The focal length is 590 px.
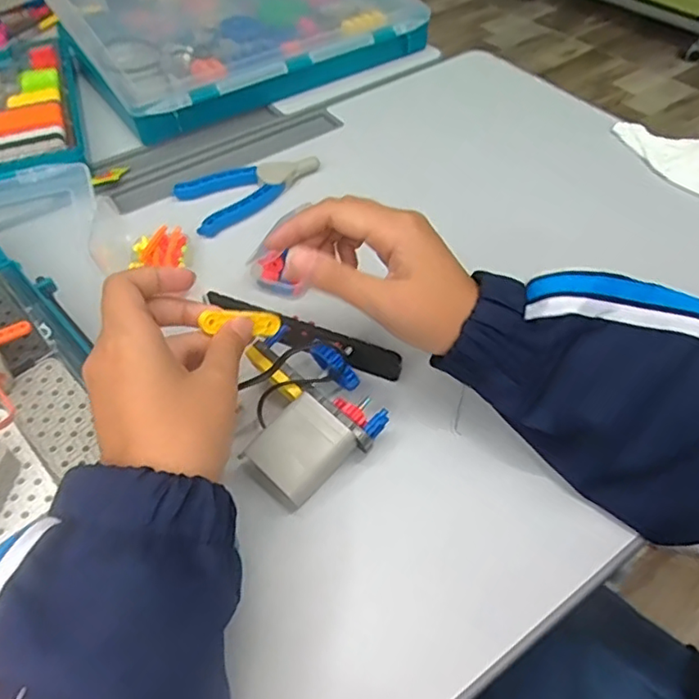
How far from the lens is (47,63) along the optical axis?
2.098 ft

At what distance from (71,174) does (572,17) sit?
7.164 feet

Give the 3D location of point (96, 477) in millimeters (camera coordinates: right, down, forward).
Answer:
(-105, 53, 244)

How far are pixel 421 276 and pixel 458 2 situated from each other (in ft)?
8.27

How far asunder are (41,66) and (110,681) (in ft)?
2.16

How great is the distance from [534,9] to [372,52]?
185.7 cm

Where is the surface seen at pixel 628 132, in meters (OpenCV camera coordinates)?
(0.265, -0.207, 0.564)

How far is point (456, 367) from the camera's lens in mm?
330

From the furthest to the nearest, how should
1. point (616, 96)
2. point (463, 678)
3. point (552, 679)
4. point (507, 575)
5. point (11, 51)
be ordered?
point (616, 96) > point (11, 51) > point (552, 679) > point (507, 575) > point (463, 678)

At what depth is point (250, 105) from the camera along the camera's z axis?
610mm

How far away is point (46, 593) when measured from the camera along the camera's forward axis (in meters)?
0.21

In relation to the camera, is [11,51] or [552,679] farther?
[11,51]

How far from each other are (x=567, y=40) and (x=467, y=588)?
2118 mm

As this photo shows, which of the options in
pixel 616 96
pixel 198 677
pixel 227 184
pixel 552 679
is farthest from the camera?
pixel 616 96

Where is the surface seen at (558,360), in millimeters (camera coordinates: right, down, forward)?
(110, 6, 313)

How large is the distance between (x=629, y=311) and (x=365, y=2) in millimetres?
586

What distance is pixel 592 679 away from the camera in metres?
0.42

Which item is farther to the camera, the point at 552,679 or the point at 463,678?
the point at 552,679

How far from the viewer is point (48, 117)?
54.9 centimetres

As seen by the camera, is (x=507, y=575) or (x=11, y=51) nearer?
(x=507, y=575)

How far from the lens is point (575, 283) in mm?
315

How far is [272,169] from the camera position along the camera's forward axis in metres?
0.53

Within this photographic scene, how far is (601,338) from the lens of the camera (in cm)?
31.2
